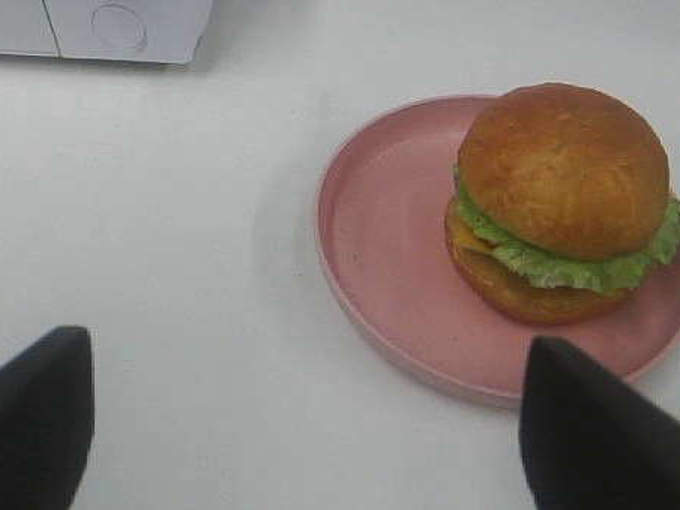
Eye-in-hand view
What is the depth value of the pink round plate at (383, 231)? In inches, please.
Approximately 17.1 in.

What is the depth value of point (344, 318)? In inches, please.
Approximately 15.8 in.

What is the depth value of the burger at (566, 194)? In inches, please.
Approximately 13.6 in.

